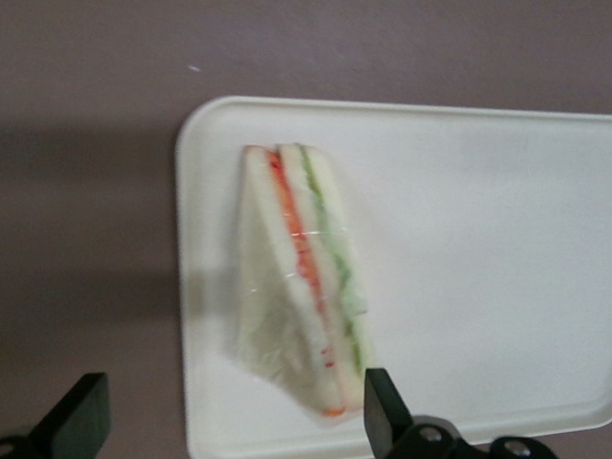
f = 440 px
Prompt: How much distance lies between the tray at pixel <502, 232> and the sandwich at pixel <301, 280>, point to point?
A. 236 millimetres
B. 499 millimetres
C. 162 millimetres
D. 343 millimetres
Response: C

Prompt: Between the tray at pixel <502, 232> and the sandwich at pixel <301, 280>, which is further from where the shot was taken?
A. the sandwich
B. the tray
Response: B

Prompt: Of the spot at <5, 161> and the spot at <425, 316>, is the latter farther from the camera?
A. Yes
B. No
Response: A

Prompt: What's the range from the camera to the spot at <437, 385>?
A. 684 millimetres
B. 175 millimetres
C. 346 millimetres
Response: C

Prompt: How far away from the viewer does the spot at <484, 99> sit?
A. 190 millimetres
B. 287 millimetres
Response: B

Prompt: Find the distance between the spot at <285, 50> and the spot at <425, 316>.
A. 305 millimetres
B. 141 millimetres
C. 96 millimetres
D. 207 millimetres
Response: D

